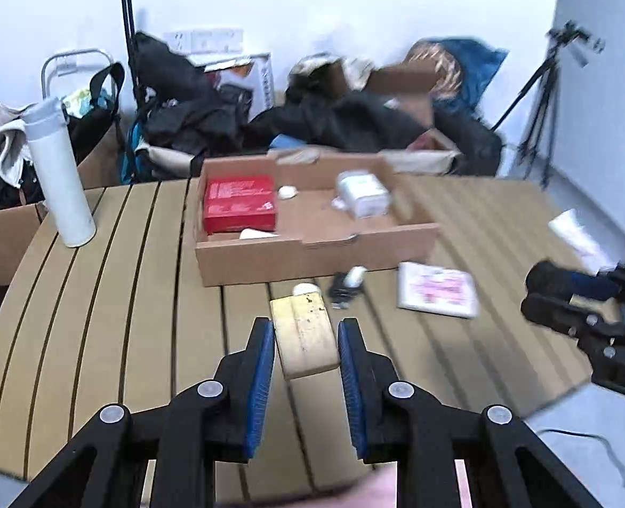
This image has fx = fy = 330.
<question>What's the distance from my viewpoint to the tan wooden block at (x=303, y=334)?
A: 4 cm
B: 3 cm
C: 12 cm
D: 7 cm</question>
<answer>C</answer>
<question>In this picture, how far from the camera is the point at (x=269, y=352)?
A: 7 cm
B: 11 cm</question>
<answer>B</answer>
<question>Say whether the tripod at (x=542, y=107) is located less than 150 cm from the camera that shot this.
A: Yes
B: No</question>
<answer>A</answer>
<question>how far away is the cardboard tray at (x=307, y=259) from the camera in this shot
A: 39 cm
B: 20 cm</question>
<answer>A</answer>
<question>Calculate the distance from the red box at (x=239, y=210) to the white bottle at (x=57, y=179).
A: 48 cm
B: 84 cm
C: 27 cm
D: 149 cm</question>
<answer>C</answer>
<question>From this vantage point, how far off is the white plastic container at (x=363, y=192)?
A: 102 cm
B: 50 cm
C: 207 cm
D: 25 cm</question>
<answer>B</answer>
